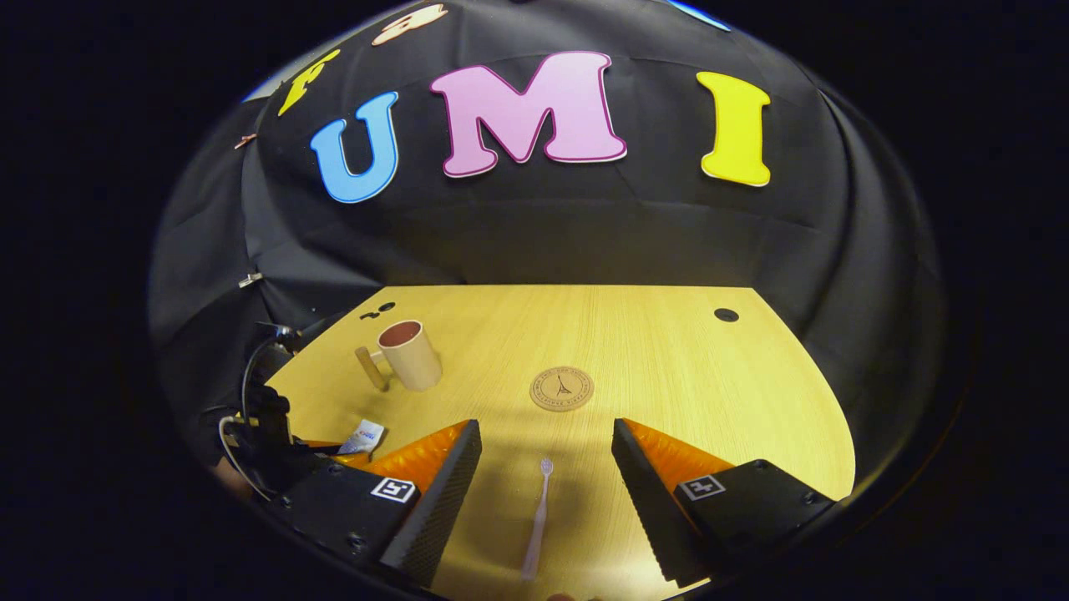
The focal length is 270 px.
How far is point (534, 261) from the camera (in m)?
0.613
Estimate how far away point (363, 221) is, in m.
0.585
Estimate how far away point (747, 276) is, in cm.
50.6
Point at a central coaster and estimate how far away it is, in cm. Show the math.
Pixel: (561, 389)
Opposite edges: (530, 389), (593, 389)
Size in the image = 593 - 530 = 63 px
Physical size ≈ 8.4 cm
Distance from the camera = focal length · physical size / size in the image = 270 · 8.4 / 63 = 36.0 cm
